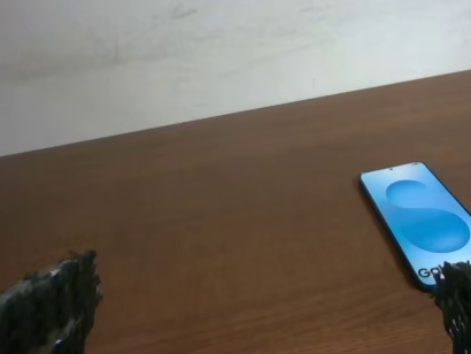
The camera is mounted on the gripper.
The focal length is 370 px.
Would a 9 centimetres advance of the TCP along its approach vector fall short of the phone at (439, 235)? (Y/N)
Y.
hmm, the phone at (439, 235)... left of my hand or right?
Right.
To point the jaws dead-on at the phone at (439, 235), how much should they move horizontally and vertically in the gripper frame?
Right by 14.2 centimetres / down by 13.6 centimetres.
